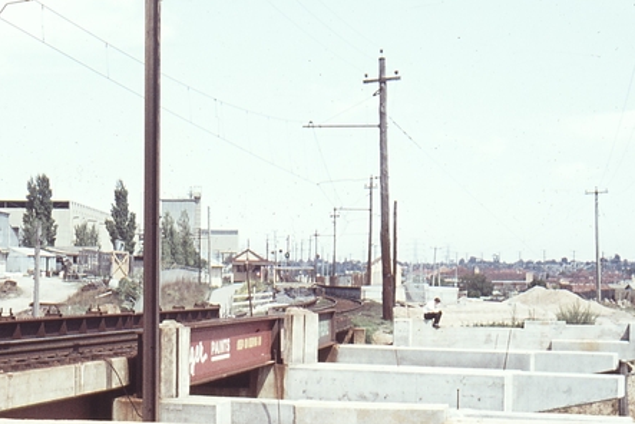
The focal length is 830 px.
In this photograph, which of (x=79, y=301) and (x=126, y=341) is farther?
(x=79, y=301)

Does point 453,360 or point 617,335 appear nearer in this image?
point 453,360

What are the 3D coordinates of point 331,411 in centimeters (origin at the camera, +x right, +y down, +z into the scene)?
(21, 298, 1228)

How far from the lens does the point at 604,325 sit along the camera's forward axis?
3878cm

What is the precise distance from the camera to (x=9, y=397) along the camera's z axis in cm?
1274

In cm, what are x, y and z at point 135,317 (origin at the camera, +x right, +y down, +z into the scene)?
(-578, 334, 2592)

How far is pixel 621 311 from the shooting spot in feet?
199

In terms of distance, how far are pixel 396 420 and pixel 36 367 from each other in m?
6.34

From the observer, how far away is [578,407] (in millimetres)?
23080

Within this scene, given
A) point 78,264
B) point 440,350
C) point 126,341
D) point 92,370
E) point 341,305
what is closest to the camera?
point 92,370

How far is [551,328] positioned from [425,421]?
26.3 metres

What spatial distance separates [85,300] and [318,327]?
2872 centimetres

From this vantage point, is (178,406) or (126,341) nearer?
(178,406)

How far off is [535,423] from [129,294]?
40256 millimetres

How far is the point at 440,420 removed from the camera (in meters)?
12.2

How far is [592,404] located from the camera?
23022 millimetres

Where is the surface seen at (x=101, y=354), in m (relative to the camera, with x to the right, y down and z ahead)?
(-4.43, 2.92, 16.62)

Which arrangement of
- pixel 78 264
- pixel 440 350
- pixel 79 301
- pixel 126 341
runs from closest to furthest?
pixel 126 341
pixel 440 350
pixel 79 301
pixel 78 264

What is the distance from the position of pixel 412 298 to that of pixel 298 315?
5032 cm

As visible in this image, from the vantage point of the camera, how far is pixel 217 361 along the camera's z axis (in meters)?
18.4

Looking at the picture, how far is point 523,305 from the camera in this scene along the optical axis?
54963 millimetres

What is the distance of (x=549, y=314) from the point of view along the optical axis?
1990 inches

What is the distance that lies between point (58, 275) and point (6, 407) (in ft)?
185
